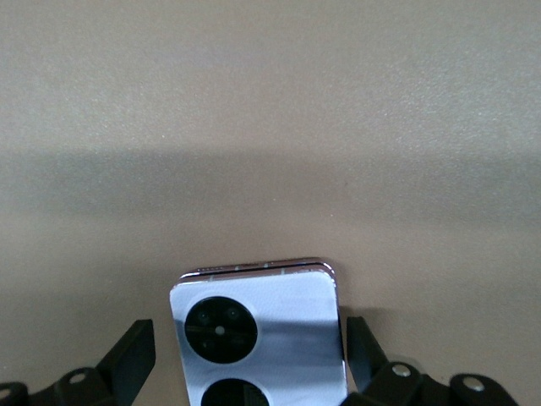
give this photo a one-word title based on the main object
phone
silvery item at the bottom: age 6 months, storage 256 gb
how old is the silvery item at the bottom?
it's 6 months old.
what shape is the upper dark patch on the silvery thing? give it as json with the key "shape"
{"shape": "circle"}
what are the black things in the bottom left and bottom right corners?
the gripper's fingers
State the lateral offset of the phone seen at [258, 331] with respect to the gripper tips.
Centering the tool tip on the phone seen at [258, 331] calls for a sideways translation of 0.004 m right.
